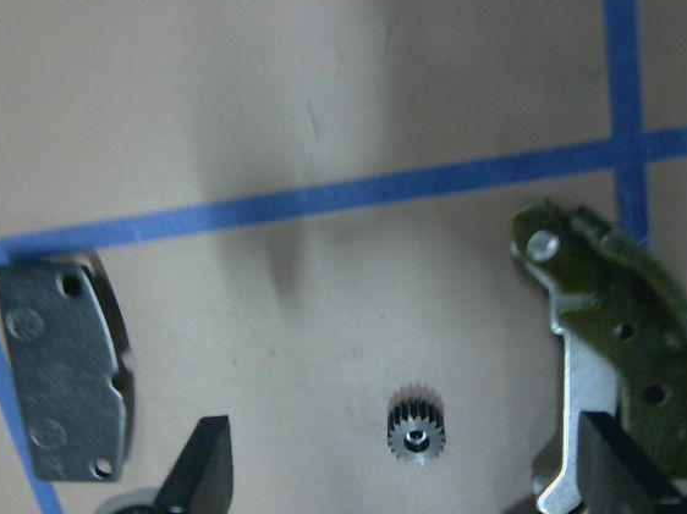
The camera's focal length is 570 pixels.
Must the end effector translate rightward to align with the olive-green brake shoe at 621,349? yes
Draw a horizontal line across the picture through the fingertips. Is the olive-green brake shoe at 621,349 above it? Yes.
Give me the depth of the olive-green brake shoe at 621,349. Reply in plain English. 7.3 inches or so.
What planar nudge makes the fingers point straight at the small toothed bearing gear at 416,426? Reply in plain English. I'd say 0.4 inches to the right and 0.9 inches down.
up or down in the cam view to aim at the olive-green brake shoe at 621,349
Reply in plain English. It has to go up to point at the olive-green brake shoe at 621,349.
